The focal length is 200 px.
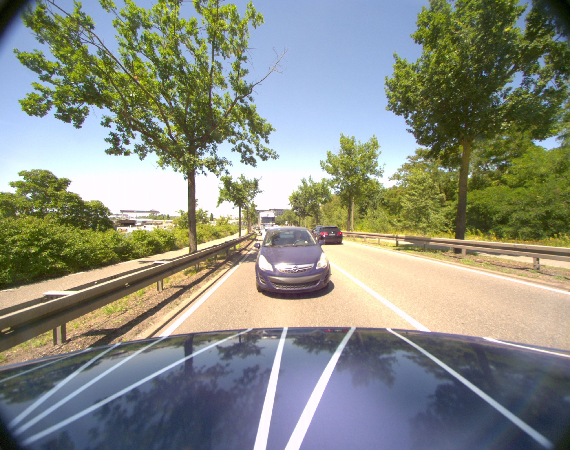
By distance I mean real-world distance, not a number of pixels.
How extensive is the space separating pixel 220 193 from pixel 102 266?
1250cm

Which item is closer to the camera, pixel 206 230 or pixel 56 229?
pixel 56 229

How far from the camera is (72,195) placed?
11.9 m

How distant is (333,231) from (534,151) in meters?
14.6

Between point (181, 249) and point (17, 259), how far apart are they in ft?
26.9

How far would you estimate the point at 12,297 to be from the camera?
14.4ft

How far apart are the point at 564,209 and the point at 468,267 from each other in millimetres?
11014

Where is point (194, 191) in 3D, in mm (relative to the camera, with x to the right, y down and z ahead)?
(-3457, -1353, 7547)

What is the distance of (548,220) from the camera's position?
12874 mm

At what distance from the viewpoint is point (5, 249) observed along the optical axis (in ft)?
16.2

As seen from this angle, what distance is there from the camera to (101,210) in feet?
43.4

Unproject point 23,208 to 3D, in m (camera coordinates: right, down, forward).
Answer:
(-12.76, -0.92, 9.72)

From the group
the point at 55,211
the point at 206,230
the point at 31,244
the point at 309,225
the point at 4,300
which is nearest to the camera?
the point at 4,300

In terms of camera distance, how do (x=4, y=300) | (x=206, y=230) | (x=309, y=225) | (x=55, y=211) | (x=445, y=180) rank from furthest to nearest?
(x=309, y=225) → (x=445, y=180) → (x=206, y=230) → (x=55, y=211) → (x=4, y=300)

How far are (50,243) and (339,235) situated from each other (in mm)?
12459

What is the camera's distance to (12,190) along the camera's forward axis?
35.2ft

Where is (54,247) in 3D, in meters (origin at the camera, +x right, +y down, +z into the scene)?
(-6.75, 0.61, 5.84)

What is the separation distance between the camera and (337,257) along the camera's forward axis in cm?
967

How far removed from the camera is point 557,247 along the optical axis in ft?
32.1

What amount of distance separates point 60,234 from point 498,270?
13.4 meters

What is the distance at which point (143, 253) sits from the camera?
9069 mm

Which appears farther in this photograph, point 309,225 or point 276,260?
point 309,225

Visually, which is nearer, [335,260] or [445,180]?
[335,260]
